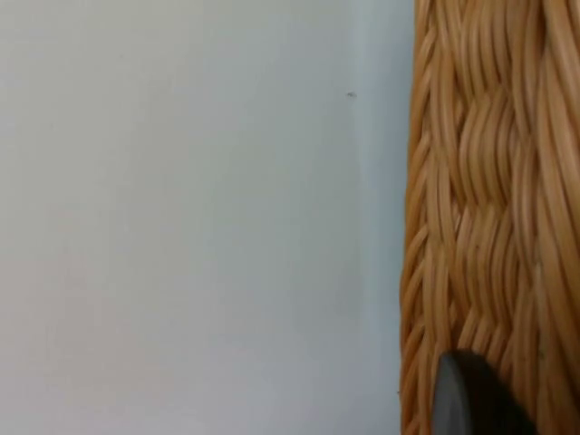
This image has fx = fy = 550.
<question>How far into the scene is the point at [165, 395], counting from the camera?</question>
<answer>9.8 inches</answer>
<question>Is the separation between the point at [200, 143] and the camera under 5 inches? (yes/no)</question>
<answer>no</answer>
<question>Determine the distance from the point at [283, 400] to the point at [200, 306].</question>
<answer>2.7 inches</answer>
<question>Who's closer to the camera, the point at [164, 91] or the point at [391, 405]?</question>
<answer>the point at [164, 91]</answer>
